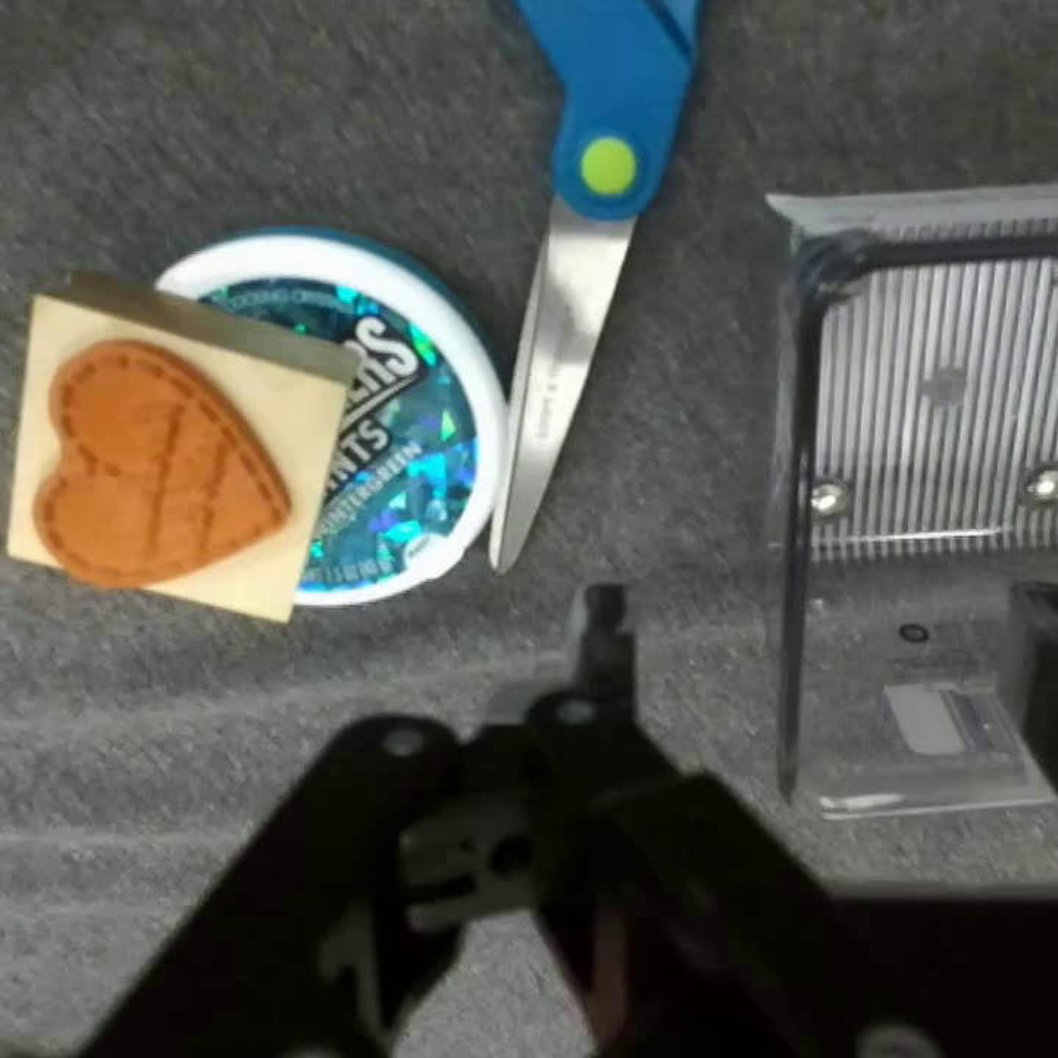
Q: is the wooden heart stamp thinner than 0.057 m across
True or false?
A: True
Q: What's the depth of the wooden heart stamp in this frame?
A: 0.190 m
